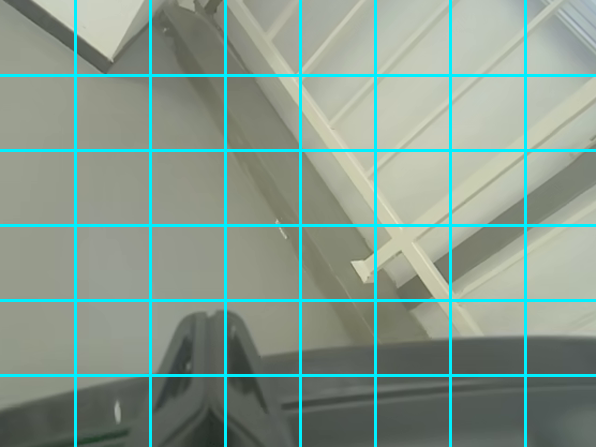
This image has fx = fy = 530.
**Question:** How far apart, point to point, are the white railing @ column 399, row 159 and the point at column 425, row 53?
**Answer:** 0.226 metres

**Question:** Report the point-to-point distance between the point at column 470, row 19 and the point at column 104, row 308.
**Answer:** 0.882 metres

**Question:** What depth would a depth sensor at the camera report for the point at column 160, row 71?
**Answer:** 1.430 metres

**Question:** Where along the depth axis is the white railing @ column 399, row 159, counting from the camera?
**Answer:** 1.191 metres

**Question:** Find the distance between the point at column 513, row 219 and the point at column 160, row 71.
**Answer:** 0.969 metres

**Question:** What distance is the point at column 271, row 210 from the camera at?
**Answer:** 1.304 metres

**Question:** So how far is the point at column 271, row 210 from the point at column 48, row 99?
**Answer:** 0.575 metres

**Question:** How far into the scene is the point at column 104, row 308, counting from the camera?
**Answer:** 0.816 metres

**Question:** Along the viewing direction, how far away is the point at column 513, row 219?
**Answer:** 1.074 metres

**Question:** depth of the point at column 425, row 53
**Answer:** 1.135 metres

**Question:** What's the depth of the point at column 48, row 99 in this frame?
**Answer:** 1.040 metres

